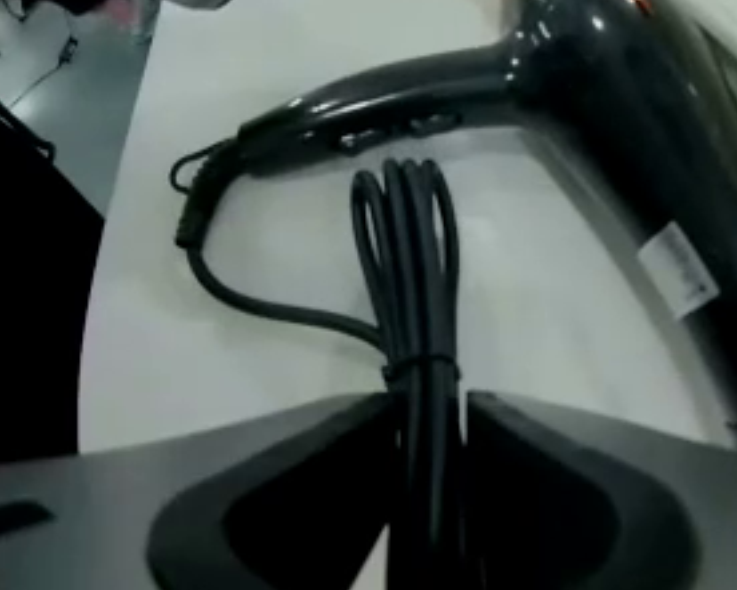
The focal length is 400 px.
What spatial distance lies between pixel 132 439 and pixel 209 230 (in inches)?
3.63

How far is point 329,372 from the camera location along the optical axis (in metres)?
0.154

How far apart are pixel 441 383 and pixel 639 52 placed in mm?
128

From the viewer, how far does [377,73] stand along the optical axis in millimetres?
155

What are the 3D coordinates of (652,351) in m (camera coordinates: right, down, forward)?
(0.111, 0.028, 0.140)

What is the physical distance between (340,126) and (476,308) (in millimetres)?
94

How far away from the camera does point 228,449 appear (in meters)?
0.080

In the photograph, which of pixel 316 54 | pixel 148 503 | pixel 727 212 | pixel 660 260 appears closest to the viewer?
pixel 148 503

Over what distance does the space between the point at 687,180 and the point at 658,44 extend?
0.168 ft

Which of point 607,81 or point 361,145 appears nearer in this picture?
point 607,81

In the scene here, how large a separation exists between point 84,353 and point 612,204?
224 millimetres

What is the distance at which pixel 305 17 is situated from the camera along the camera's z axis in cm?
25.7

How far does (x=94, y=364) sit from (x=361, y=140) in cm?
15.0

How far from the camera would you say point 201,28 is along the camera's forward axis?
0.265 meters

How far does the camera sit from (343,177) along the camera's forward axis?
0.182 meters

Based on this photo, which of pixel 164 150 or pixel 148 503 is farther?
pixel 164 150

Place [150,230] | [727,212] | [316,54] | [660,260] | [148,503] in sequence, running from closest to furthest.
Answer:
1. [148,503]
2. [727,212]
3. [660,260]
4. [150,230]
5. [316,54]

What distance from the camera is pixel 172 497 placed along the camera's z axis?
62mm

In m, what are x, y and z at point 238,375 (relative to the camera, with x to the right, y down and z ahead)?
(-0.049, 0.031, 0.157)

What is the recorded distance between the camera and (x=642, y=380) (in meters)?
0.137

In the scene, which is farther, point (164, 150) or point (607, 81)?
point (164, 150)

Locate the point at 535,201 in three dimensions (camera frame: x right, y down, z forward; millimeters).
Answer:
(77, -41, 173)

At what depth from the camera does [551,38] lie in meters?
0.125
